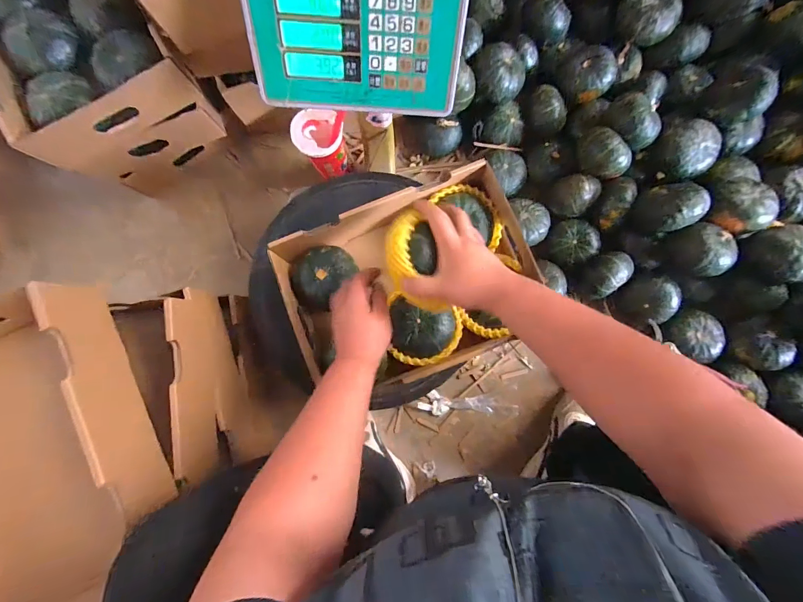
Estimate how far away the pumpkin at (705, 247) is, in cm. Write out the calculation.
Endpoints: (662, 250), (738, 251)
Actual size ≈ 12.8 cm
Size in the image = √((738 - 662)² + (251 - 250)²) = 76 px
Focal length ≈ 350 px
Depth = focal length × actual size / size in the image = 350 × 12.8 / 76 = 58.9 cm
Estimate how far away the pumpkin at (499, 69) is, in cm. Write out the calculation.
Endpoints: (499, 42), (499, 103)
Actual size ≈ 11.1 cm
Size in the image = 103 - 42 = 61 px
Depth = focal length × actual size / size in the image = 350 × 11.1 / 61 = 63.7 cm
